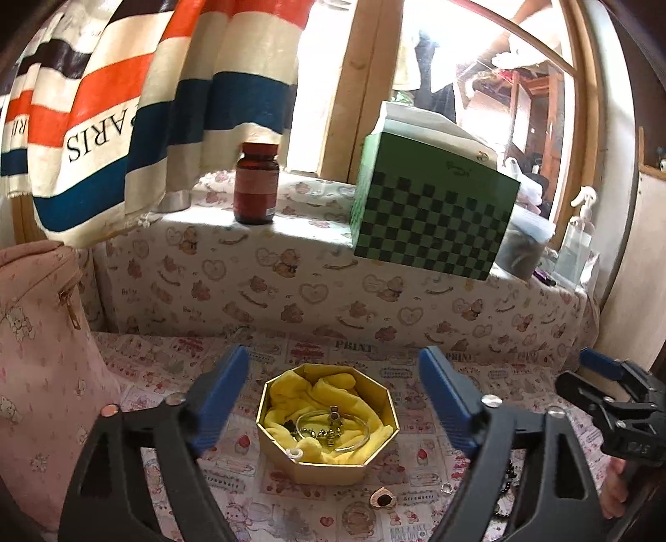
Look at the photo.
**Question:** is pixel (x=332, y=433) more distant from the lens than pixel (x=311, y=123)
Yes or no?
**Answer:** No

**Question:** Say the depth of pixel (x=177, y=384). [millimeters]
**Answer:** 232

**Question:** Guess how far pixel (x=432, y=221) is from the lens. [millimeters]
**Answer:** 247

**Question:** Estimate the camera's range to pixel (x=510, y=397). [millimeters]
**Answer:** 273

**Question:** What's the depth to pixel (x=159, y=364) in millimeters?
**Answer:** 259

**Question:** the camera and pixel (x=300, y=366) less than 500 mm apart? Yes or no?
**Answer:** Yes

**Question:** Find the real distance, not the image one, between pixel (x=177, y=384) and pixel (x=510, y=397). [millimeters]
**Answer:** 437

